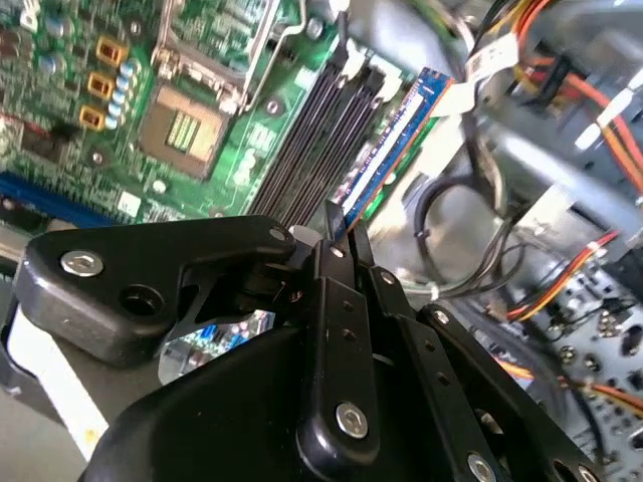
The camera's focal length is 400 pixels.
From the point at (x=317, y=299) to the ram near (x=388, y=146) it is 76 mm.
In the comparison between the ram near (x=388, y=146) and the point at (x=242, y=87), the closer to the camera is the ram near (x=388, y=146).
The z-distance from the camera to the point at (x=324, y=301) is 90 mm.
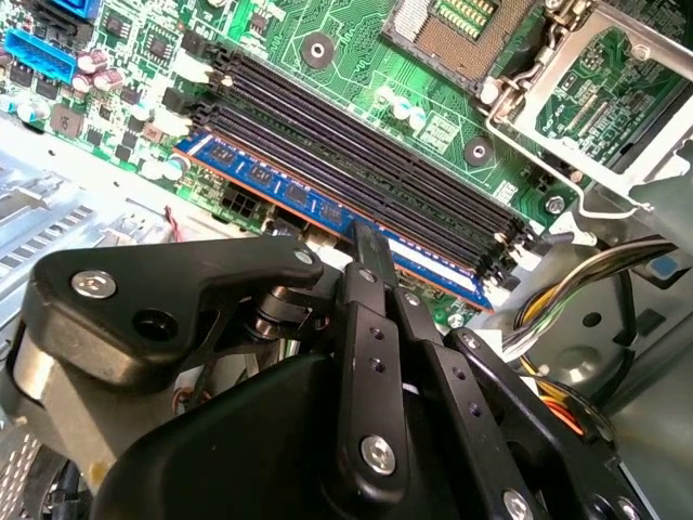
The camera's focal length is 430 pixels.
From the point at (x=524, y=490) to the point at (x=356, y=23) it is 150 mm.
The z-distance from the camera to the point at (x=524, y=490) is 70 mm.
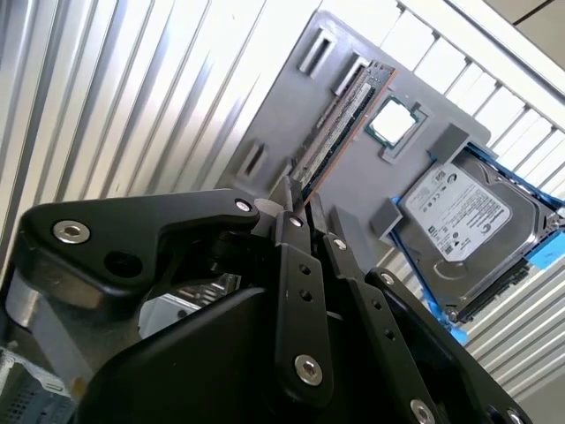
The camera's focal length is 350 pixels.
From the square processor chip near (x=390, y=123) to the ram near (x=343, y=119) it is 200 mm.
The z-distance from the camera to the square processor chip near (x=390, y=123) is 316 mm.
